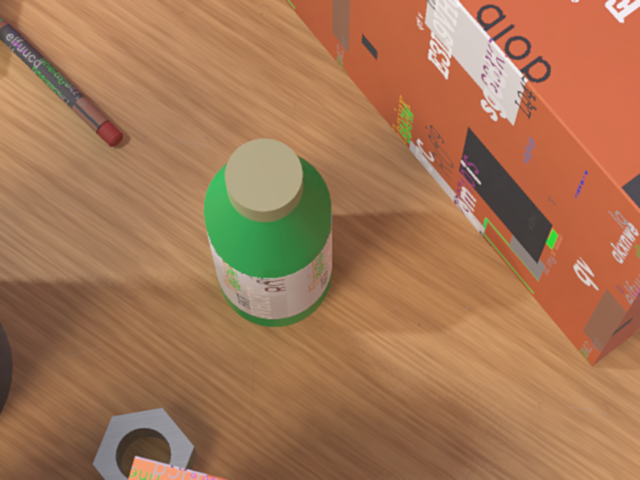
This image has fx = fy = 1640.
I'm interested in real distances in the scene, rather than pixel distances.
Question: Length of the straight line joining the point at (55,149) and the point at (581,223)? Round it. Write numbers in words.
Answer: eleven inches

Question: How far back from the lens is the bottle at (270,233)? Round it. Write numbers in words.
Answer: twenty-six inches

Question: Which is nearer in depth, the point at (302,178) or the point at (55,149)?
Answer: the point at (302,178)

Question: I want to know how far the nut at (136,430) is from the camera. Round it. Write numbers in words.
Answer: twenty-eight inches

Question: So how far is the nut at (136,430) from the bottle at (270,233)? Round it. Write numbers in words.
Answer: five inches

Question: the point at (73,404) vs the point at (558,36), which is further away
Answer: the point at (73,404)

Question: Work out how far the point at (616,298) is from the camera's viewpoint. Round it. Write numbers in words.
Answer: twenty-six inches

